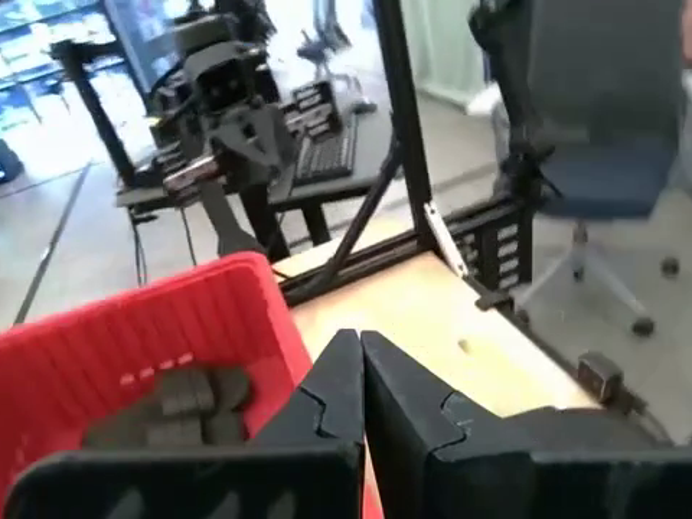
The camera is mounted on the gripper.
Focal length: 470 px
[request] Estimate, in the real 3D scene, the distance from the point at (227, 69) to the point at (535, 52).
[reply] 184.4 centimeters
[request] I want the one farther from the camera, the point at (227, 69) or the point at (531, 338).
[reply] the point at (531, 338)
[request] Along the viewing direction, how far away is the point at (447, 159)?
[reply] 357.1 centimeters
